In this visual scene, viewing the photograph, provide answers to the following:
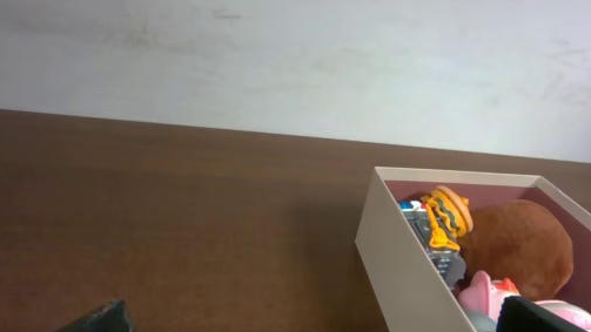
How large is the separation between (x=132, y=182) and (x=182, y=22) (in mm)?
235

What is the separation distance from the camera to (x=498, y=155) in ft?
2.23

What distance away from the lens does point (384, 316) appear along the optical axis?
314mm

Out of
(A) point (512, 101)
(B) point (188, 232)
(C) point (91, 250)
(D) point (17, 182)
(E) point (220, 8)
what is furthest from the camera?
(A) point (512, 101)

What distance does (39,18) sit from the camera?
52.5 cm

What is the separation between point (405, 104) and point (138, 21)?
1.357ft

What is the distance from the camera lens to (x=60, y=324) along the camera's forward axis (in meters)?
0.28

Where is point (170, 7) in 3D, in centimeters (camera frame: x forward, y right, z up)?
(53.1, -16.6, 21.2)

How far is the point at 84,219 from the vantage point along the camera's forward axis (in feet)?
1.25

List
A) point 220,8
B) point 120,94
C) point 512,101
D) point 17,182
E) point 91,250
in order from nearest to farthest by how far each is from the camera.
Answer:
point 91,250 → point 17,182 → point 220,8 → point 120,94 → point 512,101

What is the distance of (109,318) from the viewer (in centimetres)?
8.6

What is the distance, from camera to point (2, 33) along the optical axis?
1.738ft

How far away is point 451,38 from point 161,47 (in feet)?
1.40

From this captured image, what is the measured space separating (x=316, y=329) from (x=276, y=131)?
381mm

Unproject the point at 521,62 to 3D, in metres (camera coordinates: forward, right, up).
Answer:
(0.603, 0.367, 0.168)

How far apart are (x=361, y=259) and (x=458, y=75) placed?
0.39 meters

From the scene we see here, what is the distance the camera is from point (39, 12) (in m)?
0.52

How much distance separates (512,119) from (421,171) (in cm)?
39.5

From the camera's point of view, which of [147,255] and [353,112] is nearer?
[147,255]

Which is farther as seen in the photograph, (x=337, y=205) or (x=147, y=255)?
(x=337, y=205)

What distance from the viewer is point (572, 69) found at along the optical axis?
0.61 metres

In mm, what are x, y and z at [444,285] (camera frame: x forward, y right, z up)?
(227, 92, -74)

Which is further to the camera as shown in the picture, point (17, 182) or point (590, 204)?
point (590, 204)
